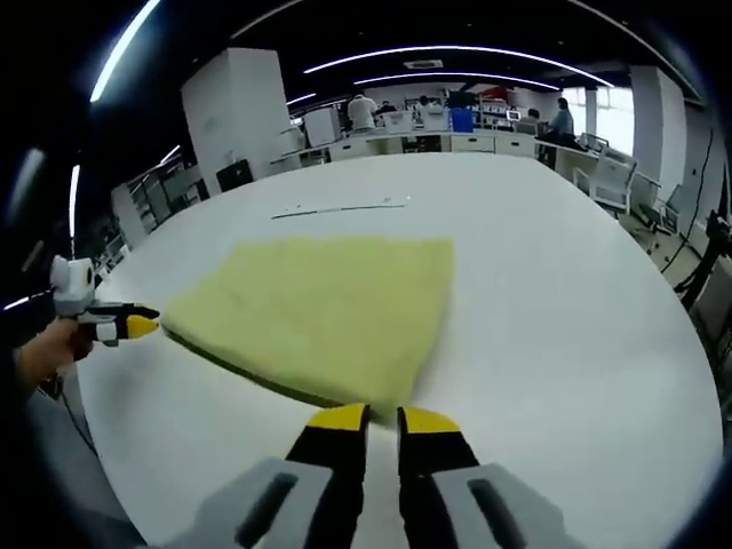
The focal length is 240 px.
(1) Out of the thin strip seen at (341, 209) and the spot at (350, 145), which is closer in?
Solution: thin strip seen at (341, 209)
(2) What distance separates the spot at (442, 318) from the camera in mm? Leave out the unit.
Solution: 187
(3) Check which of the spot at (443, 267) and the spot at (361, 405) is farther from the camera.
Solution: spot at (443, 267)
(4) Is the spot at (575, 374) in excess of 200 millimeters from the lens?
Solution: Nope.
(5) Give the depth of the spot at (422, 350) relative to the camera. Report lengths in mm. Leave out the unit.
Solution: 164
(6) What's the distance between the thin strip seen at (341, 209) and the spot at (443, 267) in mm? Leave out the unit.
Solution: 261
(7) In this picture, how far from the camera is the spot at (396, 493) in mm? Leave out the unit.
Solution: 98
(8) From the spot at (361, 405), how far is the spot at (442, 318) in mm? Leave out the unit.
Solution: 108
